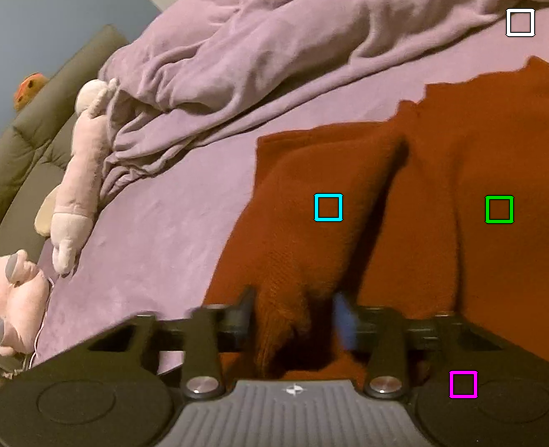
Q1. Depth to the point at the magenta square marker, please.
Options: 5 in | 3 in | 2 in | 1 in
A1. 2 in

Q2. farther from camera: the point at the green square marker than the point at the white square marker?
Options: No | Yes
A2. No

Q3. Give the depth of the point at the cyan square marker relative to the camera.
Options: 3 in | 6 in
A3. 6 in

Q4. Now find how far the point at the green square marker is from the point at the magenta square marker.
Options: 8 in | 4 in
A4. 4 in

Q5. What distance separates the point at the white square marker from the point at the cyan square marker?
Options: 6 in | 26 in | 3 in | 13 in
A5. 13 in

